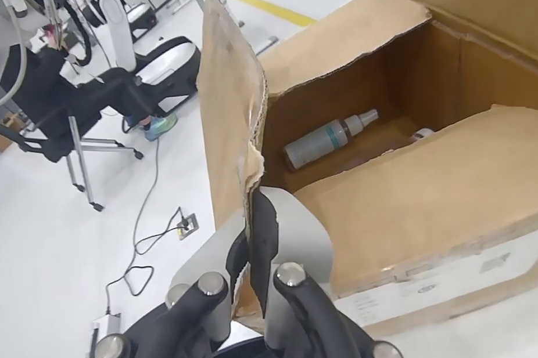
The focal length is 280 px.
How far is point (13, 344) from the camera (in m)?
1.575
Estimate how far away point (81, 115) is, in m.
1.617
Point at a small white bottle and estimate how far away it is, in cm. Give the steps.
Position in the image: (338, 132)
Endpoints: (286, 159), (377, 113)
Span in the image = √((377 − 286)² + (159 − 113)²) = 102 px
True span ≈ 13.5 cm
Distance = focal length × true span ÷ span in the image = 280 × 13.5 ÷ 102 = 37.1 cm
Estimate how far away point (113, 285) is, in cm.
144.5
